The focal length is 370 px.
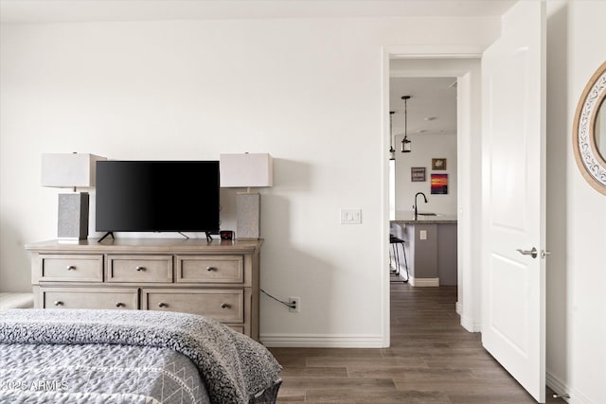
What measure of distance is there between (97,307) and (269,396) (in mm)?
1616

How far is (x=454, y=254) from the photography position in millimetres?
5059

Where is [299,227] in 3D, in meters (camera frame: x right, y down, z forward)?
(-0.03, 0.20, 2.96)

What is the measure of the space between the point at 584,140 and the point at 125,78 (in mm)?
3151

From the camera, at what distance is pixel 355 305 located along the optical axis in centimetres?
295

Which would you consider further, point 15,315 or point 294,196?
point 294,196

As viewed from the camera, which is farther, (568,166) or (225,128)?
(225,128)

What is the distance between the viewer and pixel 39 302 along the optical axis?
257 cm

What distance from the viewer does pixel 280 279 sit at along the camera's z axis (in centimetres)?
296

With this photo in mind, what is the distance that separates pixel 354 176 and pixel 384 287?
0.90 meters

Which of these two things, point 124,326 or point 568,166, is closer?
point 124,326

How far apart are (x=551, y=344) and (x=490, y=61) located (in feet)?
6.39

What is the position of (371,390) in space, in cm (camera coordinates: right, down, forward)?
(41, 114, 226)

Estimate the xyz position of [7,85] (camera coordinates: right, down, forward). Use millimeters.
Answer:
(-2399, -944, 3037)

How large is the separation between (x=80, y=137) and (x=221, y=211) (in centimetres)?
129

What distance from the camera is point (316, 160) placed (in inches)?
116

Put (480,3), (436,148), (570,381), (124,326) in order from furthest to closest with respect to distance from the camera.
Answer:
(436,148) → (480,3) → (570,381) → (124,326)

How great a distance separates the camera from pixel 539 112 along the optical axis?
2.10 m

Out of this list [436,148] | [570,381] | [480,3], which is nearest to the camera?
[570,381]

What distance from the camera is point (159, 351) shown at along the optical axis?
106 centimetres

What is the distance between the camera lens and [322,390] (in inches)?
89.2

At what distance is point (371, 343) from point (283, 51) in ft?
7.84

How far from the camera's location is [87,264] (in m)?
2.54
